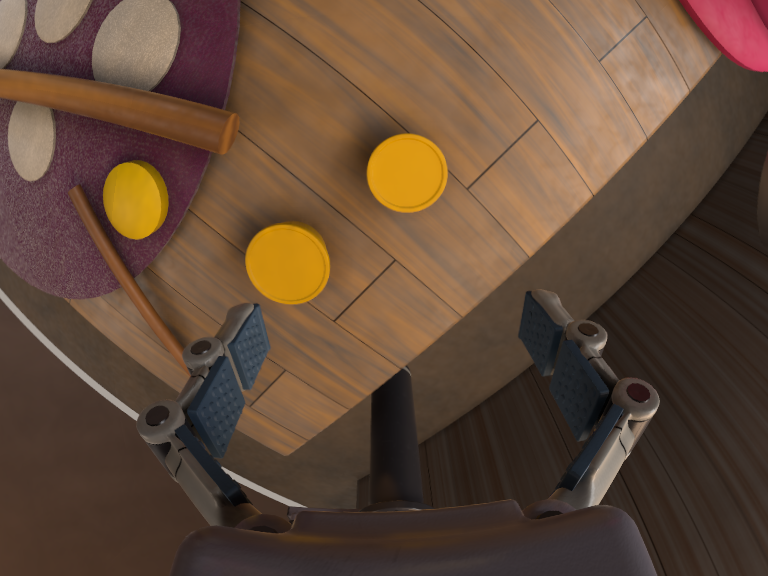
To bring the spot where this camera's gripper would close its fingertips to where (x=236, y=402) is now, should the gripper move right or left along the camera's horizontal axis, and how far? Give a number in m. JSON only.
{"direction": "left", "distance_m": 0.053}

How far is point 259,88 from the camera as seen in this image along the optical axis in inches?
14.91

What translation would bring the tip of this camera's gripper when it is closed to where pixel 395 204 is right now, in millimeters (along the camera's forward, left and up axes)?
(268, -10, 112)

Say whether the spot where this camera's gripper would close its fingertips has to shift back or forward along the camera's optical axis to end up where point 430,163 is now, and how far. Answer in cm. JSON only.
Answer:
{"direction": "forward", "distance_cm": 24.5}

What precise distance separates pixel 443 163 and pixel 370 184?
88mm

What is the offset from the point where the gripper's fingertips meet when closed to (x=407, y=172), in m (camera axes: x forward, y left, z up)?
(0.251, -0.023, 0.146)

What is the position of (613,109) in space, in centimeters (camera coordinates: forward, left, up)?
(38.3, -33.0, 25.6)

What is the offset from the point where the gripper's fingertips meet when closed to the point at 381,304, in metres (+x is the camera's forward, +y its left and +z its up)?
(0.388, 0.008, -0.012)

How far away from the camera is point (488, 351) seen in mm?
1517

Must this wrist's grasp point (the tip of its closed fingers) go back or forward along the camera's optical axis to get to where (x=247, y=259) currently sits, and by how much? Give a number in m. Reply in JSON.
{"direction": "forward", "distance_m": 0.297}

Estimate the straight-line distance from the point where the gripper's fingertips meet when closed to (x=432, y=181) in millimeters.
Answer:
295

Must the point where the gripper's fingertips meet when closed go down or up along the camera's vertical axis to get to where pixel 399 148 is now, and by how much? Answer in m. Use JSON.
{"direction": "up", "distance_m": 0.171}

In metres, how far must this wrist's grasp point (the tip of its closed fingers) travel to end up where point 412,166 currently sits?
0.292

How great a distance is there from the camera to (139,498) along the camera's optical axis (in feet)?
4.801

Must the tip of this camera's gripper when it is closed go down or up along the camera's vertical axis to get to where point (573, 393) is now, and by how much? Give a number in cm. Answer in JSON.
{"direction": "down", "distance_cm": 2.0}

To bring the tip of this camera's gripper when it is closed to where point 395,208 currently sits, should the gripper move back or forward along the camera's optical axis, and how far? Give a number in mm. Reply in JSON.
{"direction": "forward", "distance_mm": 269}

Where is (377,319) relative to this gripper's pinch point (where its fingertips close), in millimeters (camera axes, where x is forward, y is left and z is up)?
(400, 14, -36)

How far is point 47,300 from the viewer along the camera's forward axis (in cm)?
138.0

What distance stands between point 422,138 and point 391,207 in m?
0.090

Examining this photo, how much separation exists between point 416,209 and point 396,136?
9.0 centimetres
